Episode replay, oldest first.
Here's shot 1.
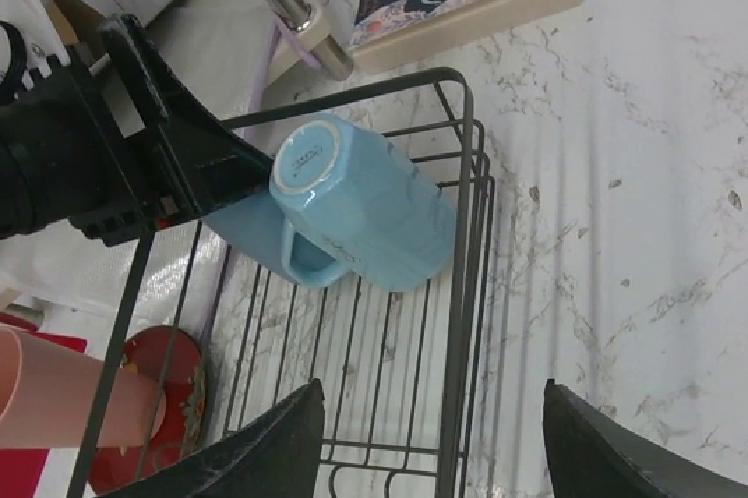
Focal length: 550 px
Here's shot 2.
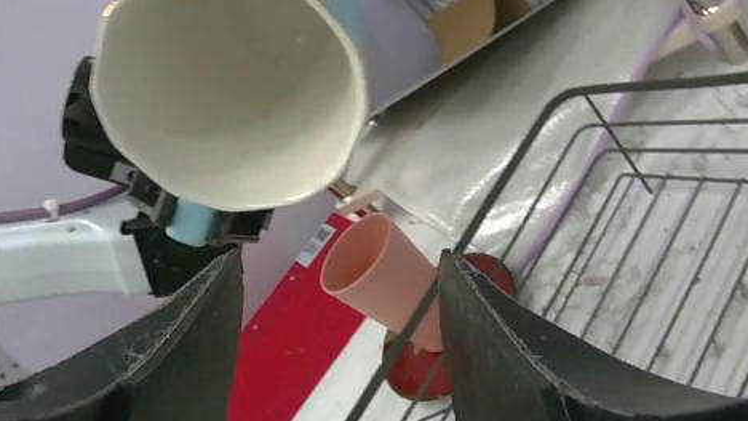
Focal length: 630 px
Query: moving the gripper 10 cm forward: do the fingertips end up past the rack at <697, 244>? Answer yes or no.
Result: no
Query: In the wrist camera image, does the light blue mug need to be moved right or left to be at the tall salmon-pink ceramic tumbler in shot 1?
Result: left
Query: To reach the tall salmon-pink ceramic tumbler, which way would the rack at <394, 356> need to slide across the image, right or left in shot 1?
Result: left
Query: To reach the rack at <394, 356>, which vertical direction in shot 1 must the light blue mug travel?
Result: down
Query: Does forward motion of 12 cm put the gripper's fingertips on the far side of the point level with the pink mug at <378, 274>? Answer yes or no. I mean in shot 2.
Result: no
